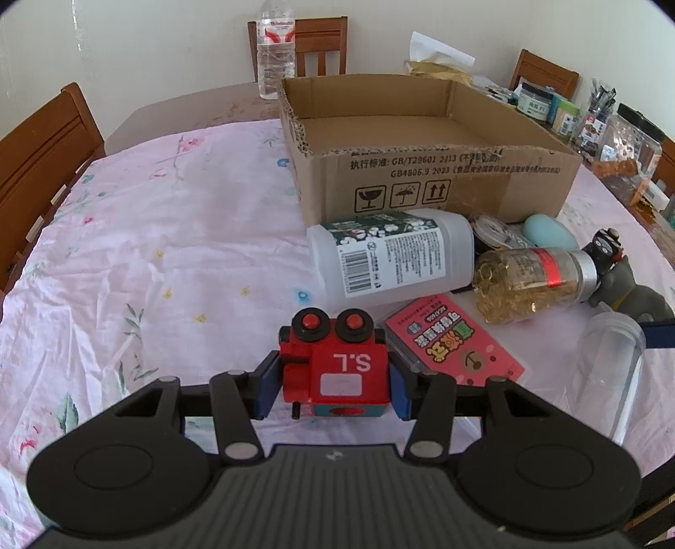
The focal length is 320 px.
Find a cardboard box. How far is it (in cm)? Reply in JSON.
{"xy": [488, 170], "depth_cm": 19.1}
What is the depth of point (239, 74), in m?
1.012
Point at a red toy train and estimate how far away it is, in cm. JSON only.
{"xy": [336, 362], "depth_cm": 13.0}
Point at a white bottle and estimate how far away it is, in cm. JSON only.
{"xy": [373, 260], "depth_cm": 14.6}
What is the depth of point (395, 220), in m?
0.161
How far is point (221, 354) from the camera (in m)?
0.165
